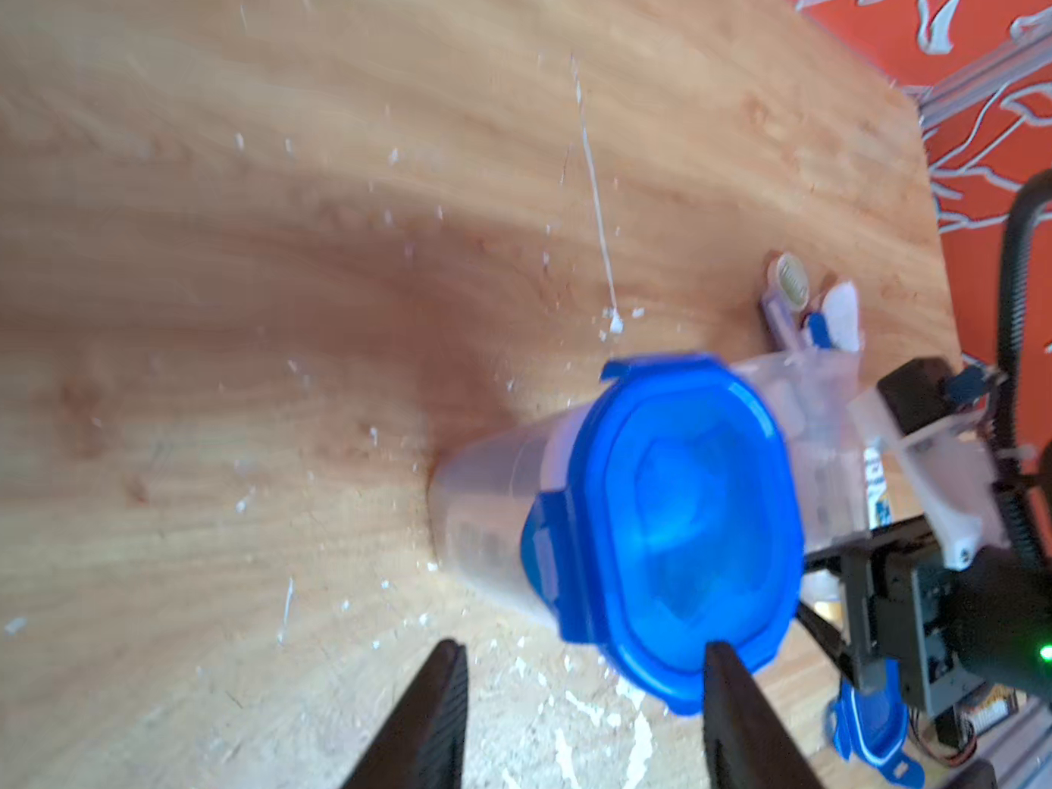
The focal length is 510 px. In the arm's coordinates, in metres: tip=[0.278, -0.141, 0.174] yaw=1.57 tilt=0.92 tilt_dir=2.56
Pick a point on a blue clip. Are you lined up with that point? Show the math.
Blue clip: pixel (541, 548)
Where the gripper would land if lowered vertically: (380, 585)
Offset right in the image ≈ 0.009 m
Offset up in the image ≈ 0.019 m
Image right, in the arm's axes = (cos(yaw), sin(yaw)) = (cos(1.57), sin(1.57)) = (0.001, 1.000)
Image up, in the arm's axes = (-sin(yaw), cos(yaw)) = (-1.000, 0.001)
Move = offset right * image right + offset up * image up = 0.009 * (0.001, 1.000) + 0.019 * (-1.000, 0.001) = (-0.019, 0.009) m
New position = tip + move = (0.278, -0.141) + (-0.019, 0.009) = (0.259, -0.132) m
Length of the move = sqrt((-0.019)^2 + 0.009^2) = 0.021 m
Lined up (within 0.02 m)? 0.021 >= 0.02, so no
